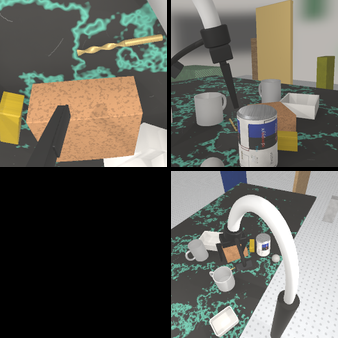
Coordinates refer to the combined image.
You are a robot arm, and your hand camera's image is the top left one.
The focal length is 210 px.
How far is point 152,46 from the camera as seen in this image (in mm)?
205

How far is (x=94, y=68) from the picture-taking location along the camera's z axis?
0.746ft

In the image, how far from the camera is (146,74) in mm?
235

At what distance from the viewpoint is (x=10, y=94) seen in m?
0.25

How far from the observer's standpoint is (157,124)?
0.32m

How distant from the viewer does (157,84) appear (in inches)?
9.76

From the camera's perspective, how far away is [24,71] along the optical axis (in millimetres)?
229
